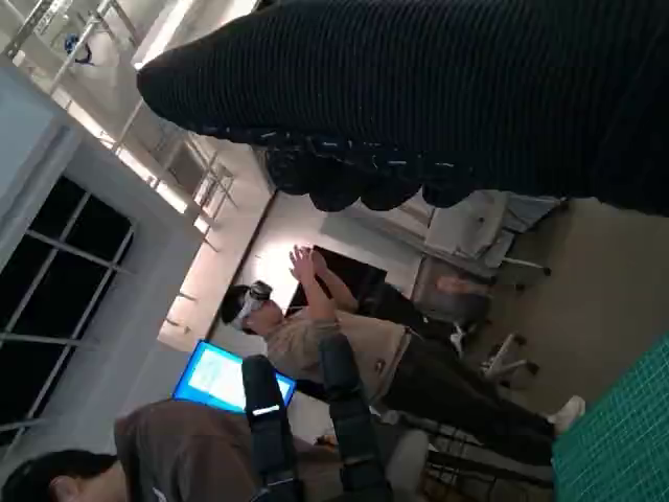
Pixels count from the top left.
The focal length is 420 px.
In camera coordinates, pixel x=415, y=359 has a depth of 152.9 cm.
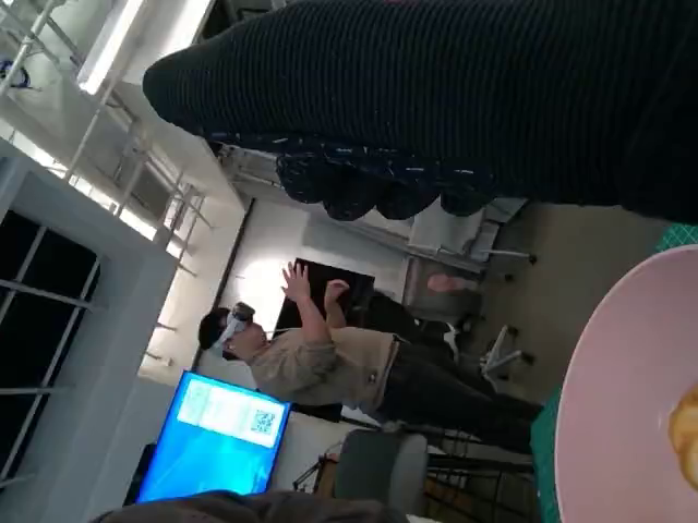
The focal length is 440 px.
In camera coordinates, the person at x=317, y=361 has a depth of 147.9 cm.
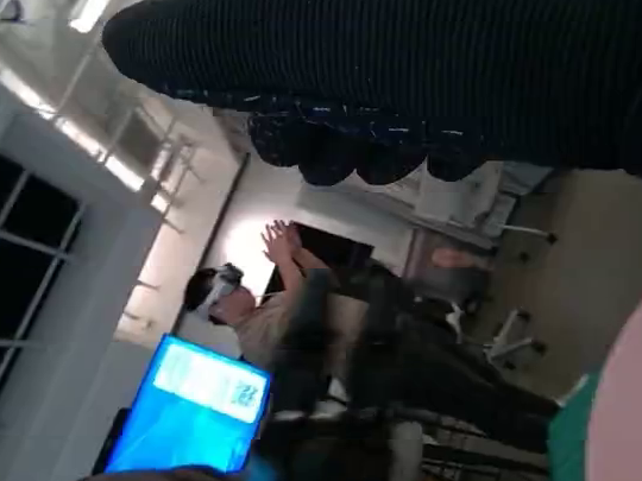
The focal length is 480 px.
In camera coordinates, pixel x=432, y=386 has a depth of 149.7 cm.
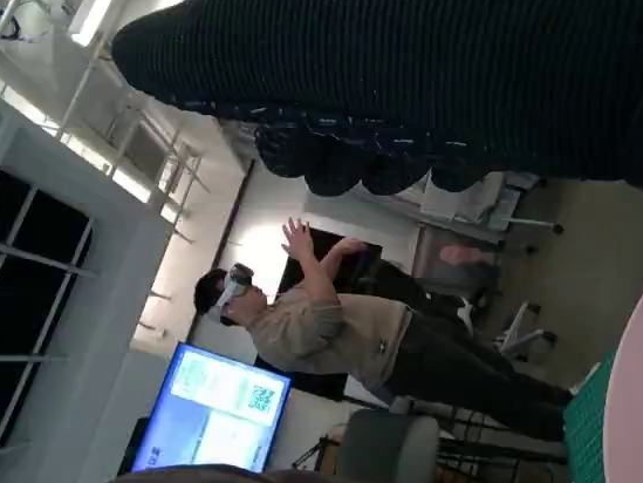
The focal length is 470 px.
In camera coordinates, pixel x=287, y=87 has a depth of 8.8 cm.
